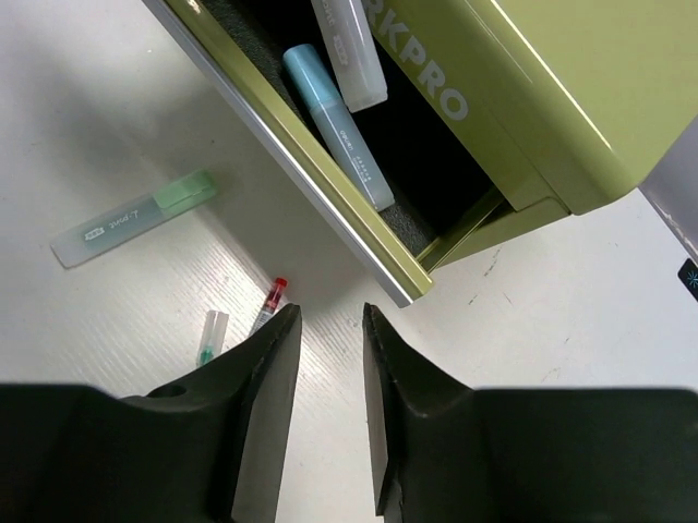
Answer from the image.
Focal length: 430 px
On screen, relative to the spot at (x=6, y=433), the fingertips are higher.
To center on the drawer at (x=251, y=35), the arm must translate left.
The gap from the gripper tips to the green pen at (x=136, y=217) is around 22.5 centimeters.
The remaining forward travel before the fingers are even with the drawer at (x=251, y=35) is 21.5 centimeters.
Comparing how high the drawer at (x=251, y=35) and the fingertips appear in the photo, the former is higher.
